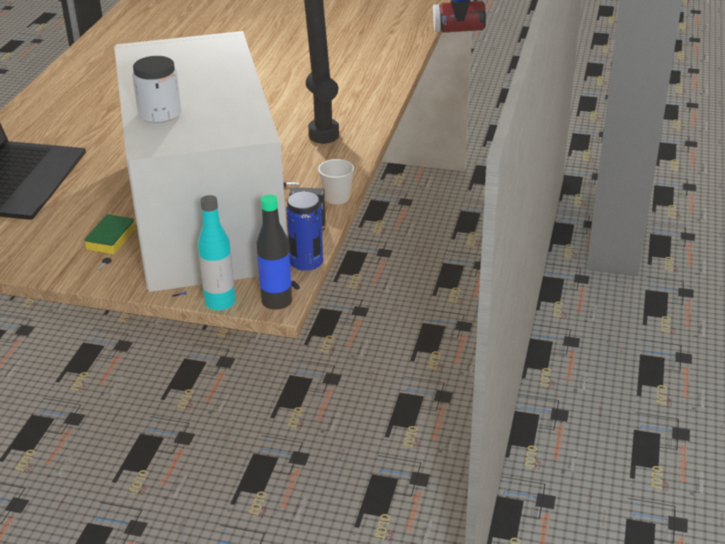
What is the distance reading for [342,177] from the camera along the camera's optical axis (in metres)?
2.396

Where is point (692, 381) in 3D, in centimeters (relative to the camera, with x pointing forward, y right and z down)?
(310.8, 91.5, 30.3)

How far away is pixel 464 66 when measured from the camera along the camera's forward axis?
381.0 cm

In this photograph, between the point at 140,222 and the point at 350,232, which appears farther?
the point at 350,232

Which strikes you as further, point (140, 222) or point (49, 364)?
point (49, 364)

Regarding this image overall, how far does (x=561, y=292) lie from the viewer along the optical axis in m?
3.447

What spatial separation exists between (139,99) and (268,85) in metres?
0.839

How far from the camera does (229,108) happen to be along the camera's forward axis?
218.2cm

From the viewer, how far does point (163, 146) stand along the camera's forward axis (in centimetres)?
206.3

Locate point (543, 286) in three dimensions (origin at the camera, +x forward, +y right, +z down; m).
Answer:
(3.475, 0.560, 0.045)

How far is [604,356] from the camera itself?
3.200 m

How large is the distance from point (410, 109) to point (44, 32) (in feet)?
6.710

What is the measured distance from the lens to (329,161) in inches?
96.49

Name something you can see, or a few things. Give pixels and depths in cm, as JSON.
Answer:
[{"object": "jar", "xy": [450, 22], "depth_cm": 267.6}, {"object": "bottle", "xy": [215, 258], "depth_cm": 207.6}]

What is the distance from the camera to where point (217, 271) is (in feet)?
6.868

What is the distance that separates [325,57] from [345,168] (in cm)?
28.4

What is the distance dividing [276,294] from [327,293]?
4.399 feet

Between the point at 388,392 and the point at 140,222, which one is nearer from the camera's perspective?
the point at 140,222
